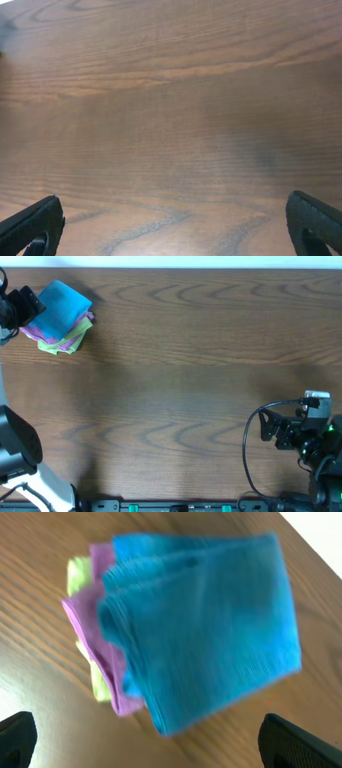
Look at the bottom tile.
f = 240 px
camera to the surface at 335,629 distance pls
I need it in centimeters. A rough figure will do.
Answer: 40 cm
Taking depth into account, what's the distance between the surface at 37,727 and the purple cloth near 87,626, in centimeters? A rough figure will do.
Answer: 15 cm
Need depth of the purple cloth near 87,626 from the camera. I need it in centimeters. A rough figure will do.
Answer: 18 cm
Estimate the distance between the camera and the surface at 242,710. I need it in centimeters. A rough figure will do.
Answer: 35 cm
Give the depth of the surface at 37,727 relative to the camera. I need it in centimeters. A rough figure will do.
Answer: 25 cm
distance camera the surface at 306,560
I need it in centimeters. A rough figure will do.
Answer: 38 cm
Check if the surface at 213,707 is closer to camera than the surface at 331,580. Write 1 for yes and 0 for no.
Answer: 1
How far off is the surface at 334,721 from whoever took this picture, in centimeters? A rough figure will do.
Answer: 41 cm
